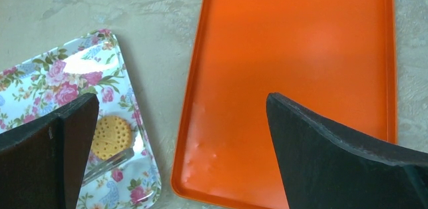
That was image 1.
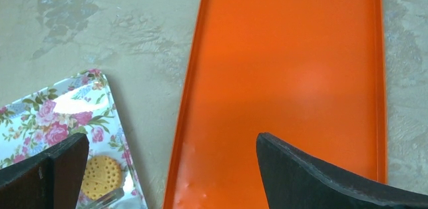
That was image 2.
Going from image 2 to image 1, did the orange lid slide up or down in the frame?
up
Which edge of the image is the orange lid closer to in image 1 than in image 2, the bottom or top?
top
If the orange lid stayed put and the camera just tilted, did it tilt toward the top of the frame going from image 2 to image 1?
no
